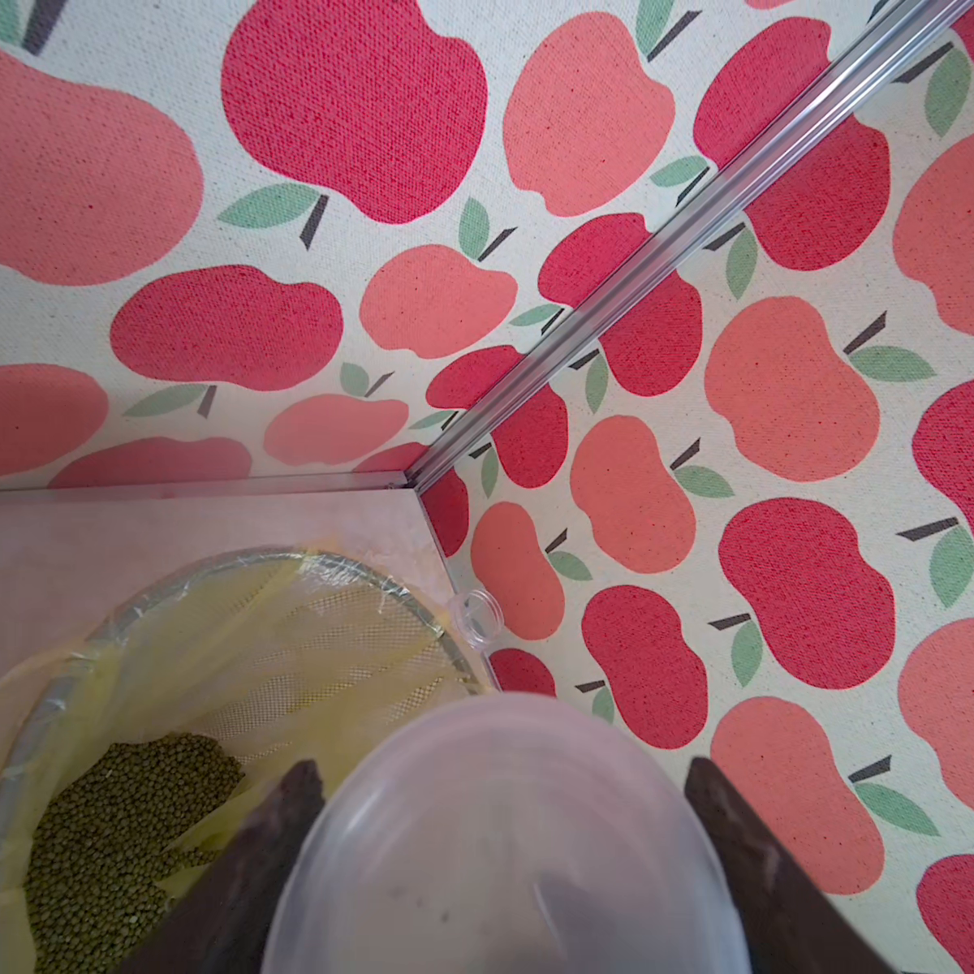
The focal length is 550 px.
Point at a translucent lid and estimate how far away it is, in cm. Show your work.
Pixel: (531, 870)
Edge pixels: (312, 833), (704, 833)
Apparent span = 704 − 312 = 392 px
True span ≈ 5.8 cm
Depth = focal length × true span / apparent span = 550 × 5.8 / 392 = 8.1 cm
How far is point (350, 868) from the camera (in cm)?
8.0
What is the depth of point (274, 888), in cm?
7.4
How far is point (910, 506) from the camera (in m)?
0.509
